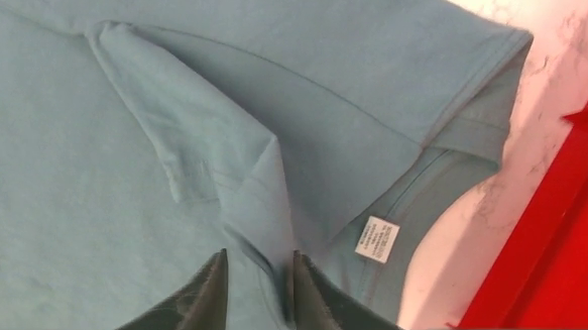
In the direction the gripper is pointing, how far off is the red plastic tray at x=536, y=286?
0.011 m

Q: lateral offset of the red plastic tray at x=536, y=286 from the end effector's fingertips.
right: 0.132 m

